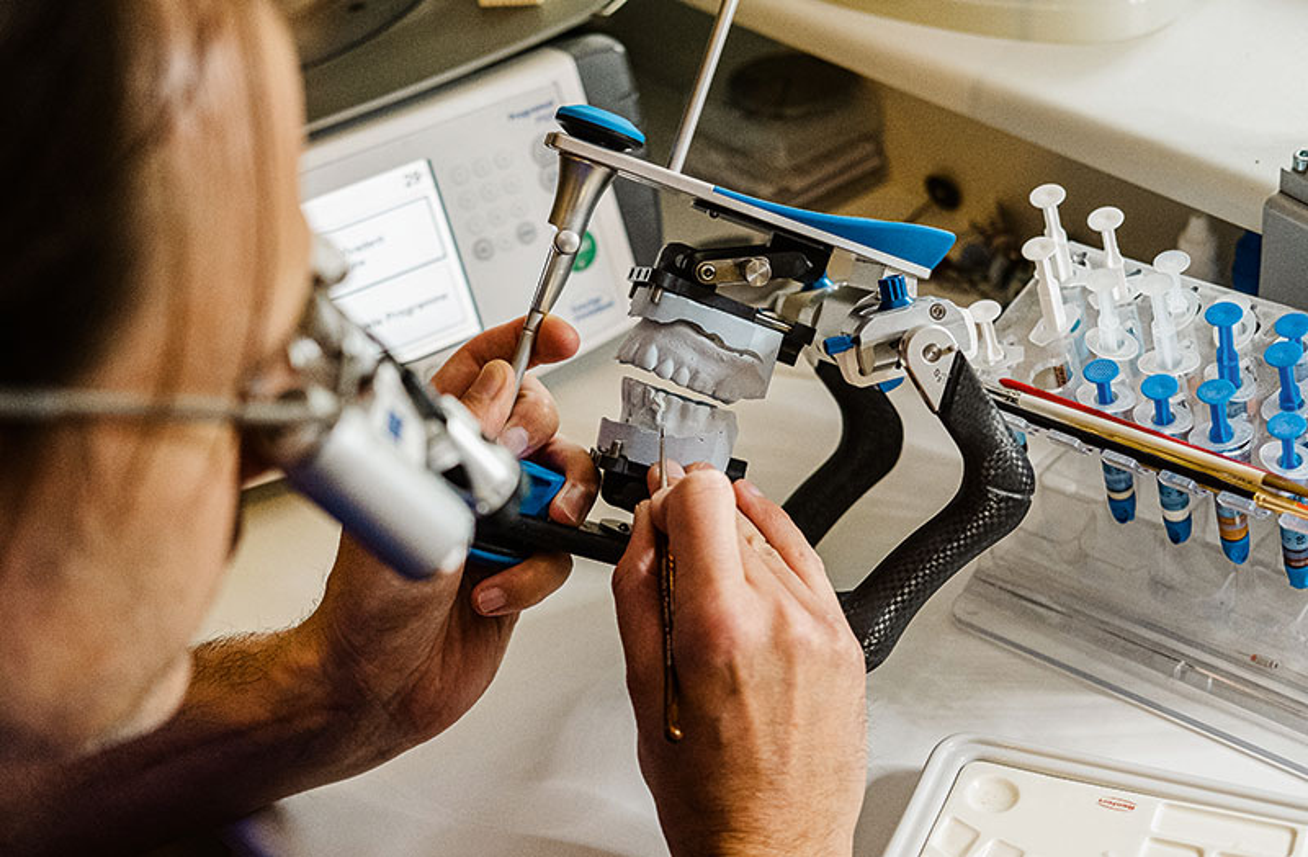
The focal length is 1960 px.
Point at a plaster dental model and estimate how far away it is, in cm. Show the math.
Position in the image: (676, 424)
Opposite edges: (600, 421), (734, 439)
Apparent span = √((734 - 600)² + (439 - 421)²) = 135 px
Real span ≈ 5.9 cm
Depth = focal length × real span / apparent span = 1960 × 5.9 / 135 = 85.7 cm
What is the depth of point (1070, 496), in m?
0.922
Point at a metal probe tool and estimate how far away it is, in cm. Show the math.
Position in the image: (667, 614)
Opposite edges: (661, 424), (671, 741)
Apparent span = √((671 - 661)² + (741 - 424)²) = 317 px
Real span ≈ 12.8 cm
Depth = focal length × real span / apparent span = 1960 × 12.8 / 317 = 79.1 cm
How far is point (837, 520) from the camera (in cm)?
98.4
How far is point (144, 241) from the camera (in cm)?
52.4
